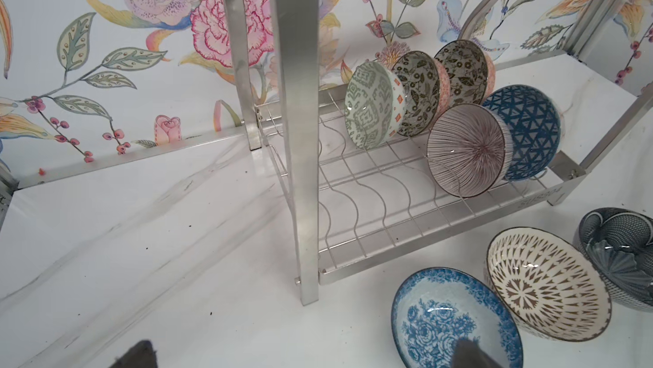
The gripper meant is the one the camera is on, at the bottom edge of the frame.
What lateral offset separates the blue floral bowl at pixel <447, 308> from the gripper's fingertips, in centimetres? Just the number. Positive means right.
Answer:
16.2
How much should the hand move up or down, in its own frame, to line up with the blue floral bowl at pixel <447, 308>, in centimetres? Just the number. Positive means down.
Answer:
17.7
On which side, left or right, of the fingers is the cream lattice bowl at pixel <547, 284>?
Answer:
right
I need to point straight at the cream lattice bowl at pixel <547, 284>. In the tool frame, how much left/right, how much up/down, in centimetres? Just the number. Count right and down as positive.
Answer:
28.4, 16.2
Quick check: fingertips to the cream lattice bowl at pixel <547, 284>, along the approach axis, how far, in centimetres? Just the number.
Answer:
19.7
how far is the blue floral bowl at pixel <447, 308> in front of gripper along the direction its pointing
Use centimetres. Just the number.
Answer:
18.0
